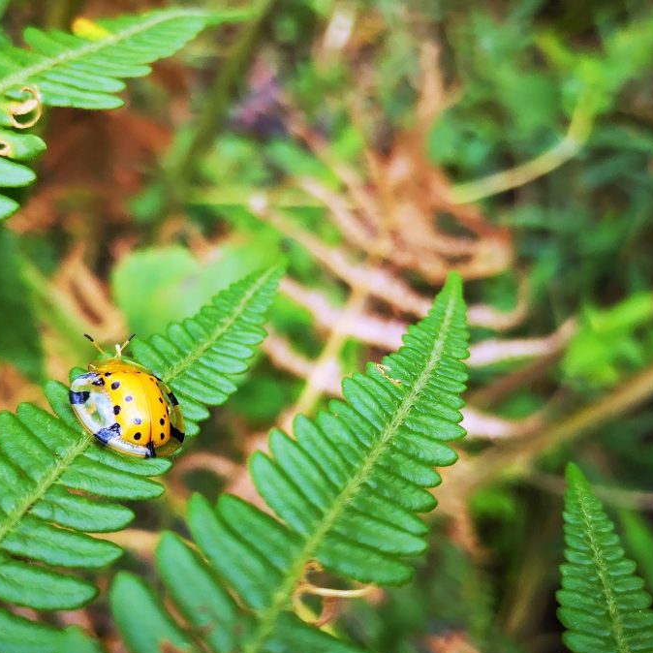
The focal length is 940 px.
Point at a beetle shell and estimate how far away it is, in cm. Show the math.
Pixel: (128, 409)
Edges: (76, 377), (182, 442)
Span in the image = sqrt((182 - 76)^2 + (442 - 377)^2) = 124 px
Actual span: about 1.0 cm
Depth = focal length * actual span / span in the image = 940 * 1.0 / 124 = 7.6 cm
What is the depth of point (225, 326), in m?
0.081
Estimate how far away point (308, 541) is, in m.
0.069
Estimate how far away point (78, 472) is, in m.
0.072
